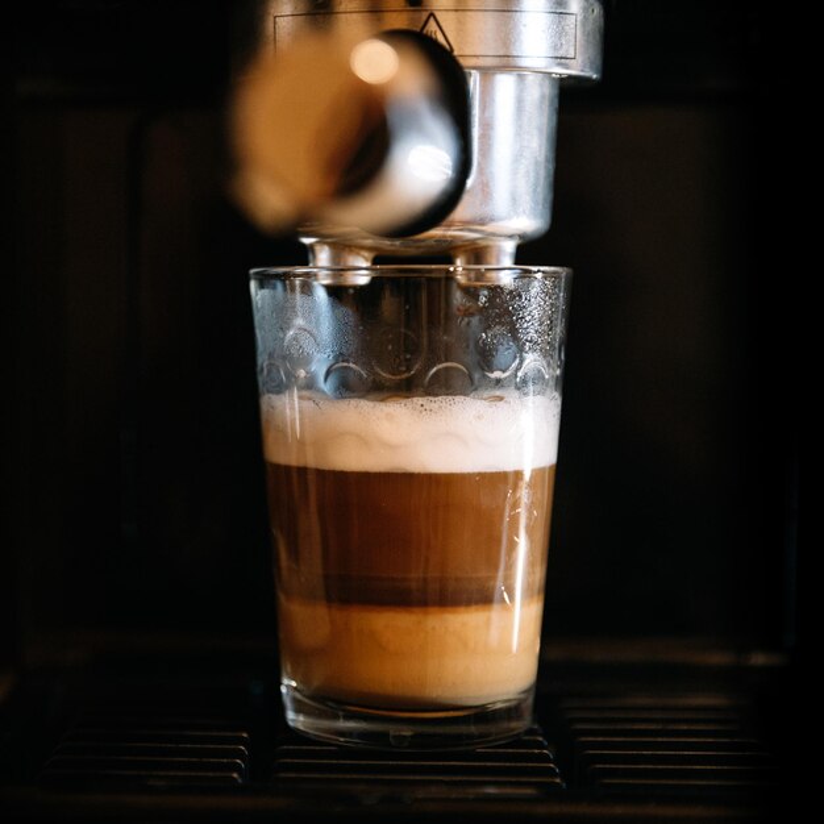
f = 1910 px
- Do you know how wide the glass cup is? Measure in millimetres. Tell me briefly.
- The glass cup measures 64 mm across.
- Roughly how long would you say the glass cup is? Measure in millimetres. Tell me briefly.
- Physically, the glass cup is about 109 mm in length.
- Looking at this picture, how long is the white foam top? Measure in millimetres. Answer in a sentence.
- The overall length of the white foam top works out to 66 mm.
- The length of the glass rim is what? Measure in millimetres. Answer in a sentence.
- A ruler laid along the glass rim would read about 72 mm.
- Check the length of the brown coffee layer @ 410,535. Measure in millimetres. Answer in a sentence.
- The physical length of the brown coffee layer @ 410,535 comes to roughly 62 mm.
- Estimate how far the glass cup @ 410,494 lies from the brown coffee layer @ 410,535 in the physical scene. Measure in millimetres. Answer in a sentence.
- The glass cup @ 410,494 lies at a distance from the brown coffee layer @ 410,535 of about 9 mm.
